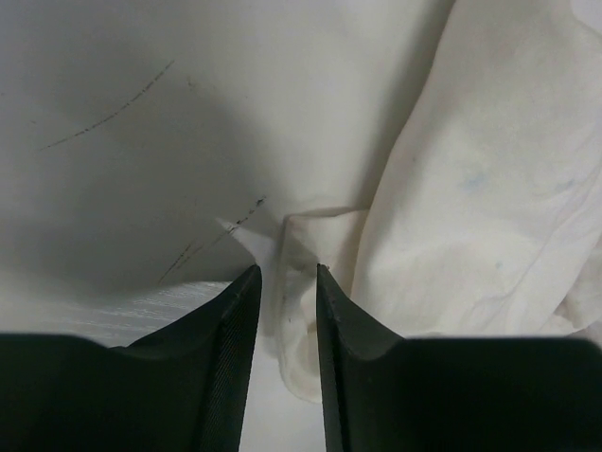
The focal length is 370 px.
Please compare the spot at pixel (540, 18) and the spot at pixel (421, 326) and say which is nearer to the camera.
spot at pixel (540, 18)
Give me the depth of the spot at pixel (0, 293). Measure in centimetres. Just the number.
9.8
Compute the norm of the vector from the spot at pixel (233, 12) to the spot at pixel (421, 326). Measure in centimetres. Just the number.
14.2
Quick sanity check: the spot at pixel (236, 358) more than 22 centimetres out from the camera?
no
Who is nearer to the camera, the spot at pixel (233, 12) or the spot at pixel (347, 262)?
spot at pixel (233, 12)
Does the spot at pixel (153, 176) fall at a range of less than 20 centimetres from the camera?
yes
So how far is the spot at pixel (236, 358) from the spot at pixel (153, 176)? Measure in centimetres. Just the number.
5.5
